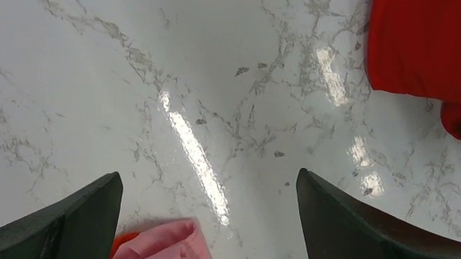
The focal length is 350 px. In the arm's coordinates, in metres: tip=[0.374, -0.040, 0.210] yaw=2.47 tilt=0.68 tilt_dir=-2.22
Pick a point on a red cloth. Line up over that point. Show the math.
Red cloth: at (430, 49)
Going straight down, the gripper lands at: (213, 115)
Gap right in the image ≈ 0.180 m
Gap up in the image ≈ 0.061 m
Image right, in the arm's axes = (cos(yaw), sin(yaw)) = (cos(2.47), sin(2.47)) = (-0.783, 0.622)
Image up, in the arm's axes = (-sin(yaw), cos(yaw)) = (-0.622, -0.783)
Move = gap right × image right + gap up × image up = 0.180 × (-0.783, 0.622) + 0.061 × (-0.622, -0.783) = (-0.179, 0.064) m
Target = tip + move = (0.374, -0.040) + (-0.179, 0.064) = (0.195, 0.024) m
Length of the move = √((-0.179)² + 0.064²) = 0.190 m
Lined up already (within 0.02 m)? 0.190 ≥ 0.02, so no
